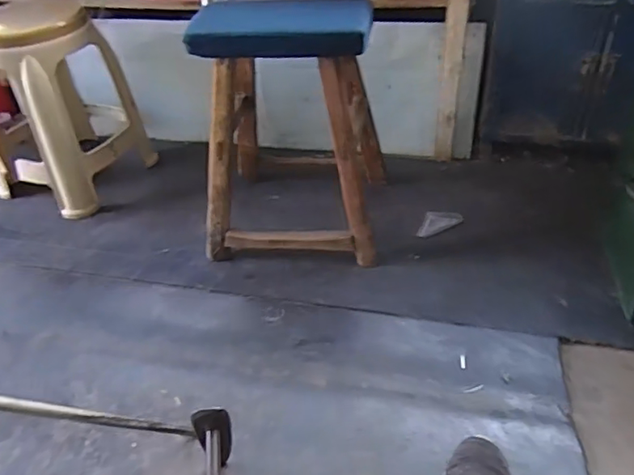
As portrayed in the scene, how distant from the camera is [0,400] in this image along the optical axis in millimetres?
595

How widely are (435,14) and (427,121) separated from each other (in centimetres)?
25.8

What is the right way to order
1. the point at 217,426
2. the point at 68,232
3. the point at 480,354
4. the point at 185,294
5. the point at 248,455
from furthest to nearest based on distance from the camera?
the point at 68,232
the point at 185,294
the point at 480,354
the point at 248,455
the point at 217,426

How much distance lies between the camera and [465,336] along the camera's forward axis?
102.5 cm

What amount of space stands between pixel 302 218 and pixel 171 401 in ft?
2.03

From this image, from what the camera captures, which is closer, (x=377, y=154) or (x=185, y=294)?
(x=185, y=294)

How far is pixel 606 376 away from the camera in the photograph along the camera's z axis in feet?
3.14

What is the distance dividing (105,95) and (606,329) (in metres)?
1.25

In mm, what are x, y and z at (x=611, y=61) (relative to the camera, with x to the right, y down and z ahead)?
(613, -367, 1180)

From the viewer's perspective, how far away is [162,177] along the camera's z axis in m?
1.49

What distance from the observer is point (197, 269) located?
1169 mm

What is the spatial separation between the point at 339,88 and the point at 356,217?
25.3 cm

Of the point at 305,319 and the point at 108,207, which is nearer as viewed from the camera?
the point at 305,319

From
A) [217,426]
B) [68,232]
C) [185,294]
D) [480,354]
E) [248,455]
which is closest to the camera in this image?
[217,426]

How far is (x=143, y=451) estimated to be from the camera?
861mm

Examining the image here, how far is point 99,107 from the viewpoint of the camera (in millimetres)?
1442

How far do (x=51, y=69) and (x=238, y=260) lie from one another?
54.5 centimetres

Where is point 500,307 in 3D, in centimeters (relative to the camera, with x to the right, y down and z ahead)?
(35.5, 13.5, 109.9)

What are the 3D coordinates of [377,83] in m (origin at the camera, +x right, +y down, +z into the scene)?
(0.144, -0.367, 1.356)

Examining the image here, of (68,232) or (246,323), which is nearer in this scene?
(246,323)

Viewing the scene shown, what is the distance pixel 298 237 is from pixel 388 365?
379 millimetres

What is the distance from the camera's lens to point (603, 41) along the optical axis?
3.807 ft

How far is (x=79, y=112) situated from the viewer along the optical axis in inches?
56.66
